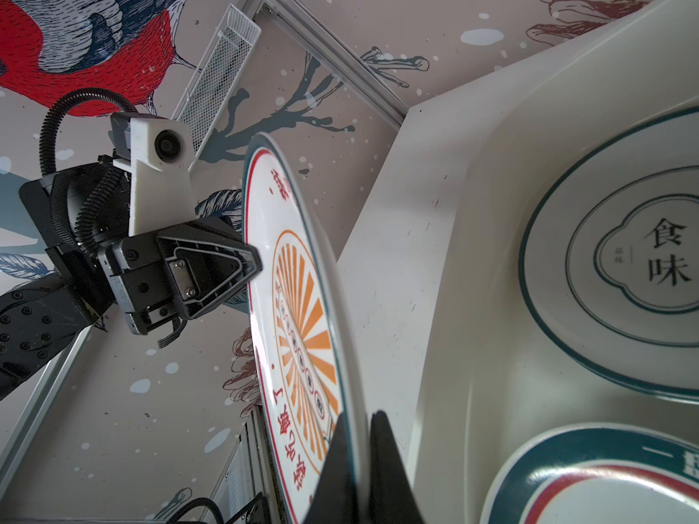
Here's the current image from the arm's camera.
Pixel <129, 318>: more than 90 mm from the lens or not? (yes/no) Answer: yes
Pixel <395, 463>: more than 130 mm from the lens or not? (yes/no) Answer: no
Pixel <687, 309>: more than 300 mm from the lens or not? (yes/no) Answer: no
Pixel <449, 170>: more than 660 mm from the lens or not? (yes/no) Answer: no
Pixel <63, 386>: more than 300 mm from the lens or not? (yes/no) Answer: yes
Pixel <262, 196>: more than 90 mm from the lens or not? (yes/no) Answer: yes
